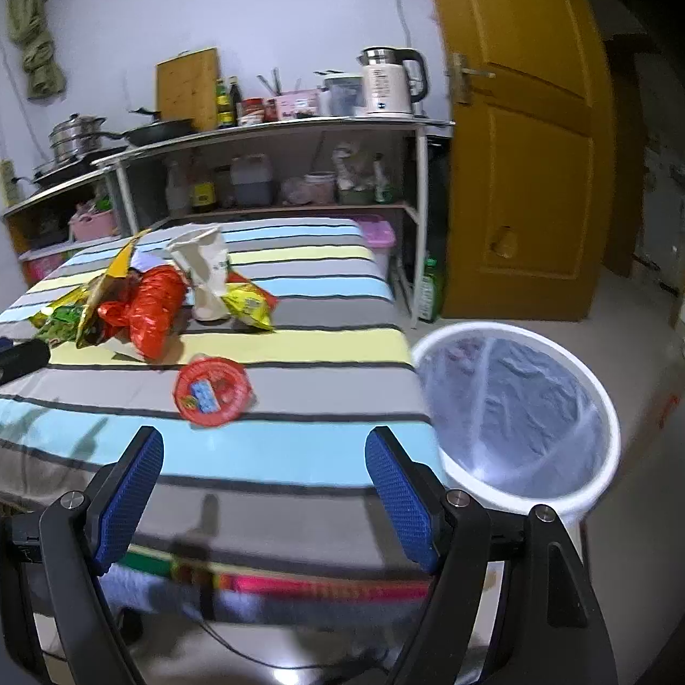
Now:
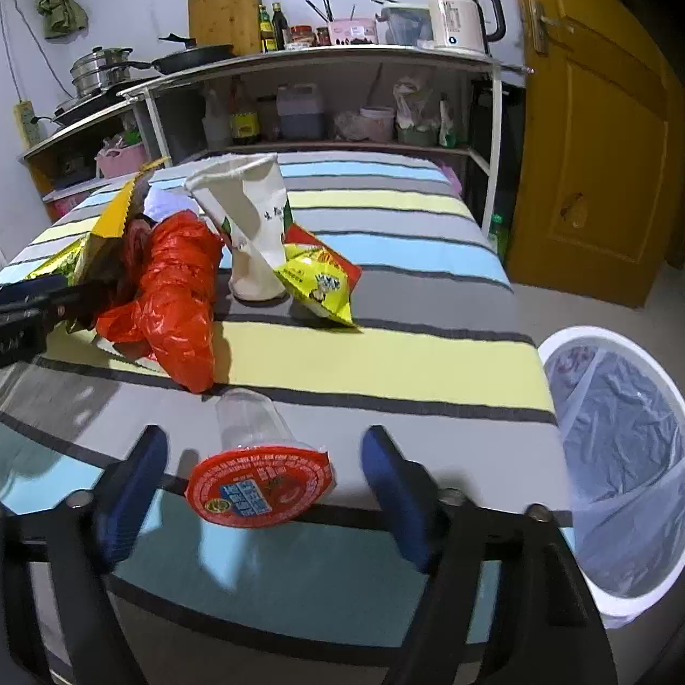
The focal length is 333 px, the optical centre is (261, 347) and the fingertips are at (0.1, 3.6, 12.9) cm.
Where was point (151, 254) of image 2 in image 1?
[144, 291]
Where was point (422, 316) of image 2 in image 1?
[318, 321]
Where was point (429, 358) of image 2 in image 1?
[319, 342]
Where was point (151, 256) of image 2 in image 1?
[143, 292]
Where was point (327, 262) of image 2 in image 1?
[252, 291]
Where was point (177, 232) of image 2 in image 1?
[160, 277]
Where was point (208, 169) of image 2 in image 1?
[177, 239]
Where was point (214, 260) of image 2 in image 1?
[181, 296]
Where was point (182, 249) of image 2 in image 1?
[163, 288]
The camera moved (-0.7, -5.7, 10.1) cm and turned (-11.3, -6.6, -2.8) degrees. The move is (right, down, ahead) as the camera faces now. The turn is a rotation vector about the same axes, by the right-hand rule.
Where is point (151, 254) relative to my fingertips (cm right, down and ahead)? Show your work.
Same point in image 1: (144, 291)
Lens distortion: small
Corrected for the turn = (144, 291) rotated by (11.3, 6.6, 2.8) degrees = (185, 218)
Shift in y = 218 - 254 = -36 px
Pixels from centre = 218 - 347 = -129 px
Depth = (focal length * move down - pixels from centre * move ahead) / shift = (333 * (-5.7) - (-129) * 10.1) / (-36) = (-1898.1 - (-1302.9)) / (-36) = -595.2 / (-36) = 16.5 cm
Right of the camera: about -5.8 cm
Down from the camera: about -4.9 cm
Offset = (right, down, depth) - fingertips = (-5.8, -4.9, 16.5) - (0.1, 3.6, 12.9) = (-5.9, -8.5, 3.6) cm
Between the fingers? no
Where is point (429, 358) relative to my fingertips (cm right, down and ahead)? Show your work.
Same point in image 1: (319, 342)
Lens distortion: large, but it has little effect on this depth
Corrected for the turn = (319, 342) rotated by (11.3, 6.6, 2.8) degrees = (363, 278)
Shift in y = 278 - 358 = -80 px
Pixels from centre = 278 - 347 = -69 px
Depth = (focal length * move down - pixels from centre * move ahead) / shift = (333 * (-5.7) - (-69) * 10.1) / (-80) = (-1898.1 - (-696.9)) / (-80) = -1201.2 / (-80) = 15.0 cm
Right of the camera: about 8.3 cm
Down from the camera: about 0.5 cm
Offset = (right, down, depth) - fingertips = (8.3, 0.5, 15.0) - (0.1, 3.6, 12.9) = (8.2, -3.1, 2.1) cm
Between the fingers? no
